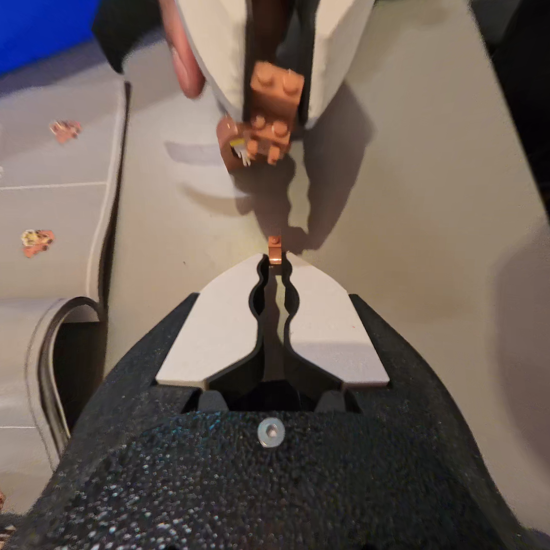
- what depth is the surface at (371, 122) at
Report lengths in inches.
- That's 7 inches.
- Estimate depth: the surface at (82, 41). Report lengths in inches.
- Somewhere near 8 inches.
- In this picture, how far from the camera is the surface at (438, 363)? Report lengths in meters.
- 0.14 meters, roughly.
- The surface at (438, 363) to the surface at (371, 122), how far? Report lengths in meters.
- About 0.18 meters, straight-line.
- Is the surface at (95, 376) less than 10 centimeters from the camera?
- No
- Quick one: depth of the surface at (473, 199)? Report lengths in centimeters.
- Approximately 16 centimeters.
